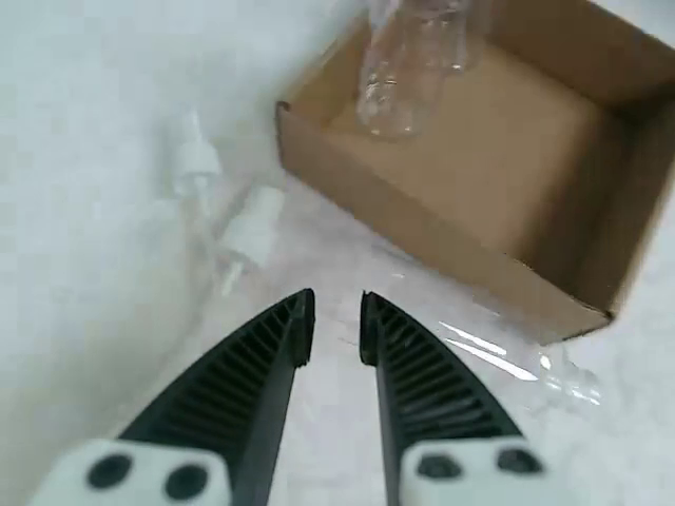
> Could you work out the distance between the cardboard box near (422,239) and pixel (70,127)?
about 7.4 in
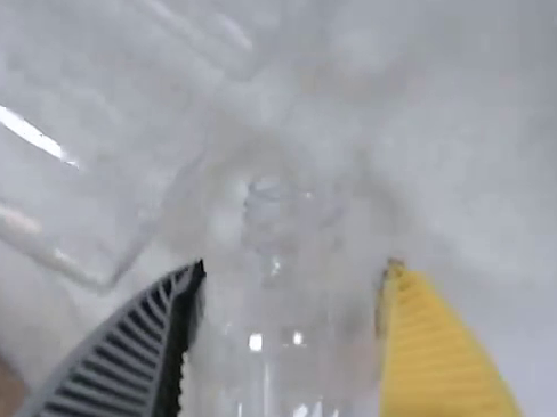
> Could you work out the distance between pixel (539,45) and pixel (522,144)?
about 1.0 in
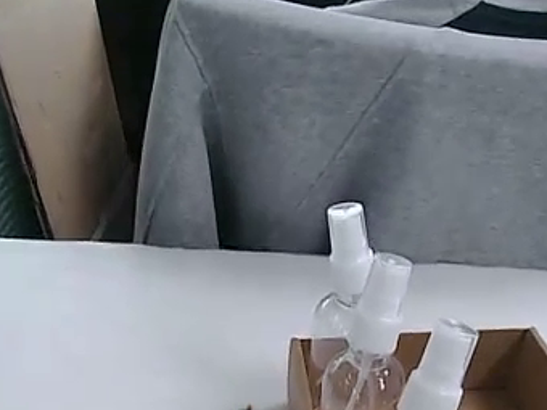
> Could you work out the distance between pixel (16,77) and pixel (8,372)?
about 35.0 in
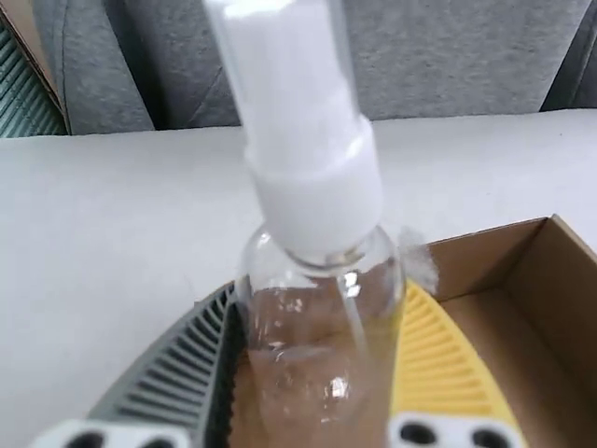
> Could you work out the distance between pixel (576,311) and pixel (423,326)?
about 4.1 in
